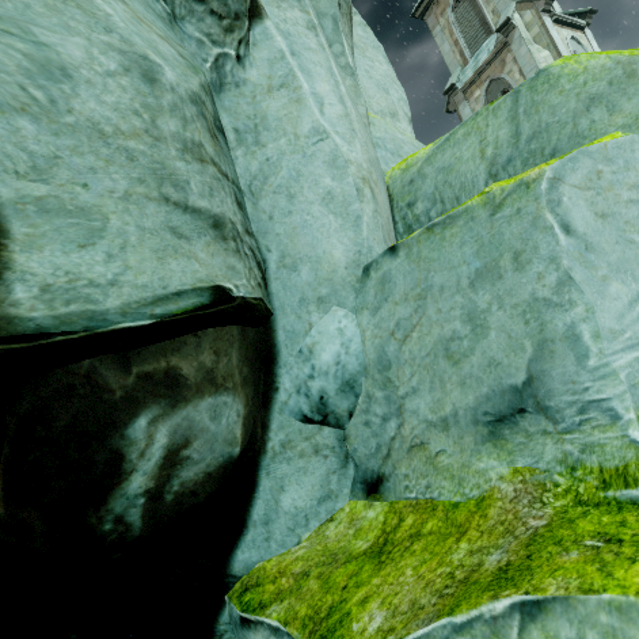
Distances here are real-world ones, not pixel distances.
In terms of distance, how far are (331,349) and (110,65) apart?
3.96ft

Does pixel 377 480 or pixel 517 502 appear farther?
pixel 377 480

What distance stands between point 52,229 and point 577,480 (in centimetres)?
161

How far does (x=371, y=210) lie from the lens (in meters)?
2.02

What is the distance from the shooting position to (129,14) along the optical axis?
1472 mm

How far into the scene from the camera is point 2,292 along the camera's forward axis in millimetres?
1106

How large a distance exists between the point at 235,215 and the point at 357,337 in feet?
2.34

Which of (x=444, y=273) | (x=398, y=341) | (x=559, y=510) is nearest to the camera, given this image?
(x=559, y=510)

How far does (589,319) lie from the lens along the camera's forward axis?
1.29m

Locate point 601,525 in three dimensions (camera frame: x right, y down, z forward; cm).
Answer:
(71, 52, 101)

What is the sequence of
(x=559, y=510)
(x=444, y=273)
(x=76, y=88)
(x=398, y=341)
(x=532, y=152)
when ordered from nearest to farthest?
1. (x=559, y=510)
2. (x=76, y=88)
3. (x=444, y=273)
4. (x=398, y=341)
5. (x=532, y=152)

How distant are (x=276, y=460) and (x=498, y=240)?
135cm

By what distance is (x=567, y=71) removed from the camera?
7.41 ft

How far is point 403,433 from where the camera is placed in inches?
68.4

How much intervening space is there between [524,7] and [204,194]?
28218 mm

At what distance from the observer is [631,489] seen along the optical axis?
108 centimetres

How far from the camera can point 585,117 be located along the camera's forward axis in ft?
6.94

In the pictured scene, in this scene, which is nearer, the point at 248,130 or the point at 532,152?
the point at 248,130

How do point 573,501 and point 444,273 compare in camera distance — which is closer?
point 573,501

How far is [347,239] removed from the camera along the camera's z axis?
197 cm

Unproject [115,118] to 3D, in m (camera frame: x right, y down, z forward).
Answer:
(-0.57, -0.56, 1.31)

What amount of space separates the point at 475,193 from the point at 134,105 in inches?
73.6

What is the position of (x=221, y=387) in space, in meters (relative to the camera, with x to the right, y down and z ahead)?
(-0.37, 0.26, 1.68)
